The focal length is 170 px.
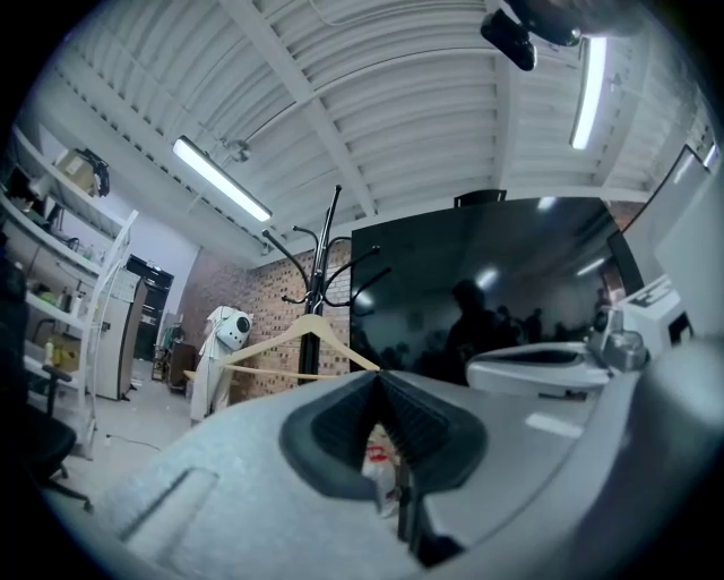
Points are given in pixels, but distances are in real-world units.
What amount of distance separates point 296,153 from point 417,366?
1.87 metres

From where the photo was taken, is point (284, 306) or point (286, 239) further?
point (286, 239)

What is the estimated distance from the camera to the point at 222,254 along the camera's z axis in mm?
2038

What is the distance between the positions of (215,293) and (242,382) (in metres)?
1.97

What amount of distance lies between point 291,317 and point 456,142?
2286 millimetres

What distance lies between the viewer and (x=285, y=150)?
122.2cm

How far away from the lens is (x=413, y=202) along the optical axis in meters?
1.80

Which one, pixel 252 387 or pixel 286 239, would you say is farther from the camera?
pixel 286 239

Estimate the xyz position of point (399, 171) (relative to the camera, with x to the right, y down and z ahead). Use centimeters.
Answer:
(31.4, -115.4, 146.8)

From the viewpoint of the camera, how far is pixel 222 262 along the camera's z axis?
9.413ft

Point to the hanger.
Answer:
(312,323)

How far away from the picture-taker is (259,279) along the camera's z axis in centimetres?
212.0

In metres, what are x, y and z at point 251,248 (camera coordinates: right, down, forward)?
(-1.742, -0.606, 2.234)

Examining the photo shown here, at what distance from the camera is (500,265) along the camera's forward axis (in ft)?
1.41

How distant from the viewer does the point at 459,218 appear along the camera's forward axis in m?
0.53

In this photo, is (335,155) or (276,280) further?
(276,280)

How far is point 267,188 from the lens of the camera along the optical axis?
159.0 centimetres

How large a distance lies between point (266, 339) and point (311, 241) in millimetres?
1251
